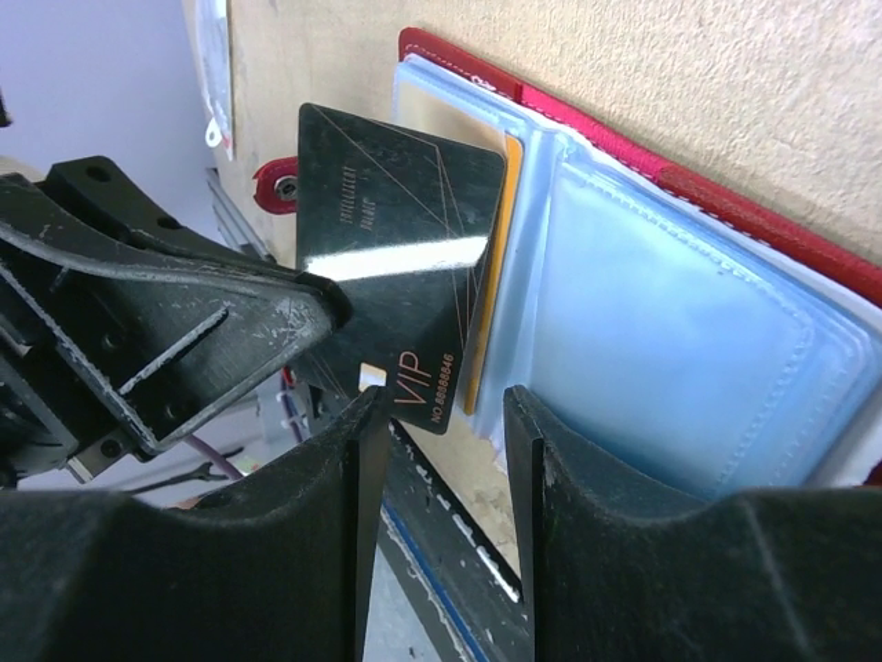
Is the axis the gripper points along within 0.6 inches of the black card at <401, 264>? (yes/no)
No
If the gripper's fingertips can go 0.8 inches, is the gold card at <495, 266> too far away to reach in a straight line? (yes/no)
Yes
